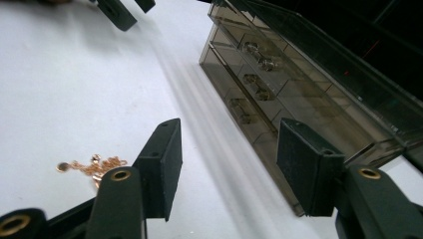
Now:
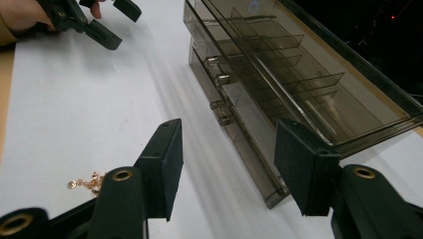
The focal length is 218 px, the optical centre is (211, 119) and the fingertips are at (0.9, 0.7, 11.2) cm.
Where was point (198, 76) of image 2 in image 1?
[210, 75]
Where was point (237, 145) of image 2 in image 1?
[258, 147]
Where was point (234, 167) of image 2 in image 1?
[256, 170]
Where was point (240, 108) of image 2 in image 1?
[281, 100]
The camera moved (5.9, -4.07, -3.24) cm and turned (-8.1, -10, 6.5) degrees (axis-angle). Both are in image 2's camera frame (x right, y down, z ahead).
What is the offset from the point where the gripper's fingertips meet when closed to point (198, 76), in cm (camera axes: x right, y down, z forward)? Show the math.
In image 1: (210, 75)
Lens distortion: small
Corrected for the turn = (210, 75) rotated by (8.1, 10, -6.5) degrees = (242, 39)
Disparity in x = 242 - 198 = 44 px
Pixels from centre = 242 - 211 = 31 px
Depth = (focal length * move right - pixels from centre * move ahead) / disparity = (218 * 5.9 - 31 * (-3.24)) / 44 = (1286.2 - (-100.44)) / 44 = 1386.64 / 44 = 31.5 cm
Right of the camera = (x - centre x) * depth / focal length = (198 - 211) * 31.5 / 218 = -1.9 cm
Down from the camera = (y - centre y) * depth / focal length = (76 - 119) * 31.5 / 218 = -6.2 cm
Offset = (right, down, depth) - fingertips = (-1.9, -6.2, 31.5) - (0.9, 0.7, 11.2) = (-2.8, -6.9, 20.3) cm
Between the fingers? no
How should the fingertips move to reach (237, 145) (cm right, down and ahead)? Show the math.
In image 1: (258, 147)
Lens distortion: small
Corrected for the turn = (258, 147) rotated by (8.1, 10, -6.5) degrees = (301, 109)
Disparity in x = 301 - 237 = 64 px
Pixels from centre = 301 - 211 = 90 px
Depth = (focal length * move right - pixels from centre * move ahead) / disparity = (218 * 5.9 - 90 * (-3.24)) / 64 = (1286.2 - (-291.6)) / 64 = 1577.8 / 64 = 24.7 cm
Right of the camera ~ 3.1 cm
Down from the camera ~ 3.0 cm
Offset = (right, down, depth) - fingertips = (3.1, 3.0, 24.7) - (0.9, 0.7, 11.2) = (2.2, 2.3, 13.5) cm
Between the fingers? no
